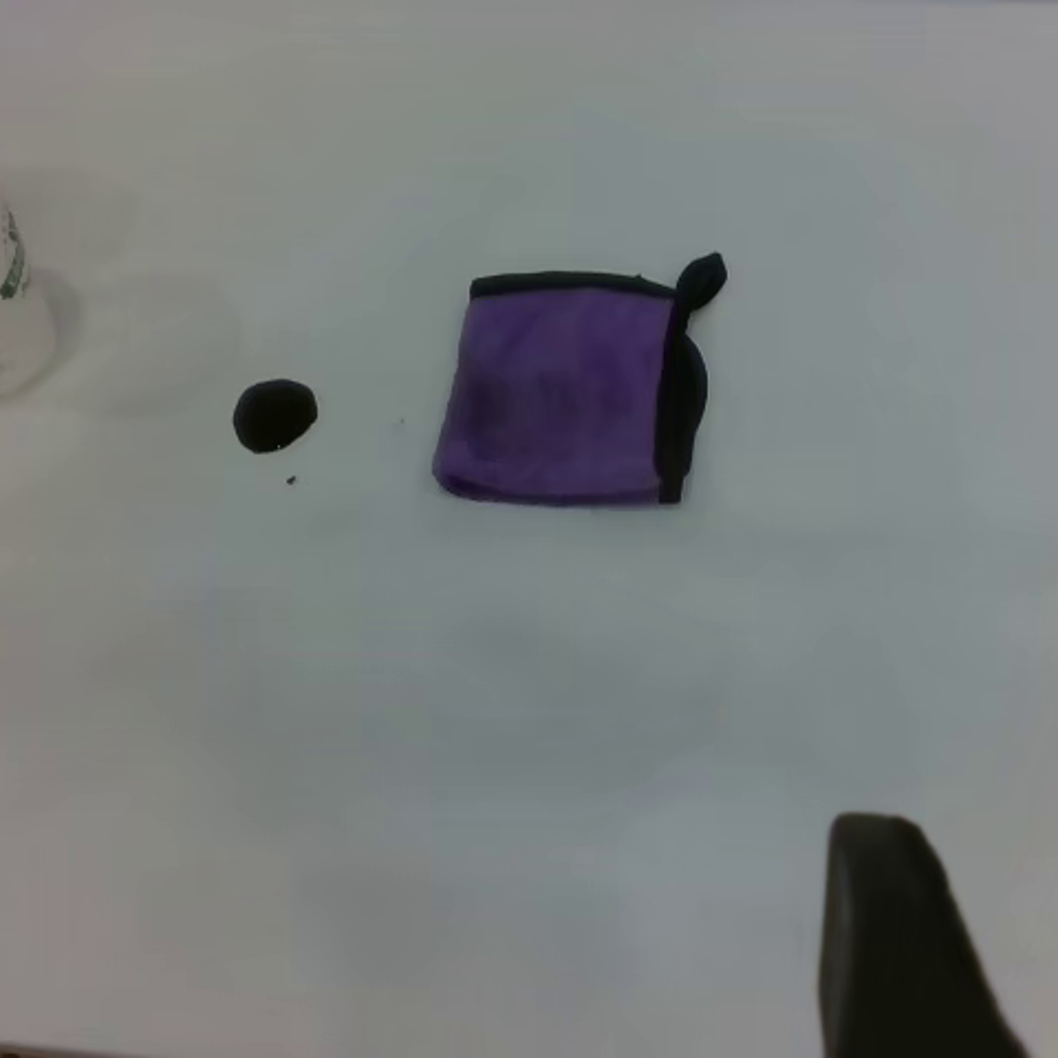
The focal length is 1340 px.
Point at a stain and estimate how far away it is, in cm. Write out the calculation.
Pixel: (276, 408)
Edges: (234, 415), (316, 415)
Apparent size = 316 - 234 = 82 px
Real size ≈ 3.8 cm
Distance from the camera = focal length · real size / apparent size = 1340 · 3.8 / 82 = 62.1 cm
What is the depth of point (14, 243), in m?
0.588
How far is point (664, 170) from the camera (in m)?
0.679
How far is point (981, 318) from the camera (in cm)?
61.4
